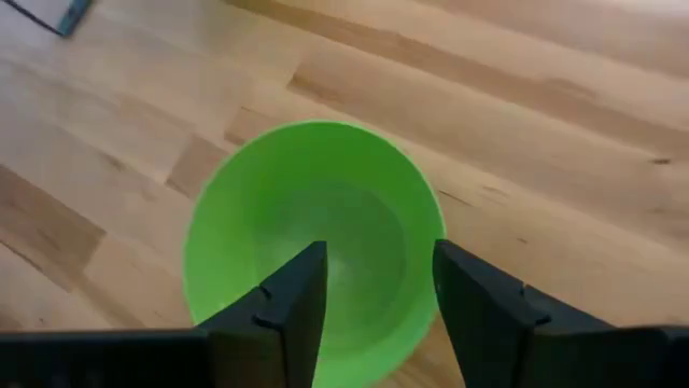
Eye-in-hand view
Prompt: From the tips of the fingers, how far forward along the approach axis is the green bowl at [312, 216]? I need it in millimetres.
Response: 91

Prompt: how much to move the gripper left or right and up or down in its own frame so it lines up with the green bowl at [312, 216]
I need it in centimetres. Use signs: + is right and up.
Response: (-3.3, -2.7)

